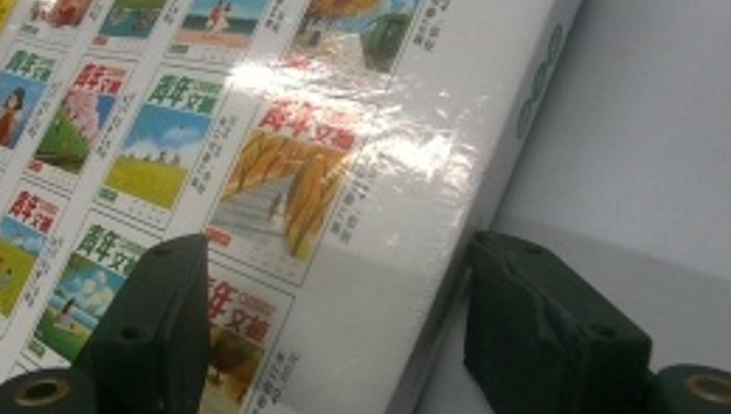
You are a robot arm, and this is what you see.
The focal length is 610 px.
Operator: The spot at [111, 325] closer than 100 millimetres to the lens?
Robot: Yes
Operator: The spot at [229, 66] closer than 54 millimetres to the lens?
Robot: No
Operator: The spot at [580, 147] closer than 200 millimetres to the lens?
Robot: Yes
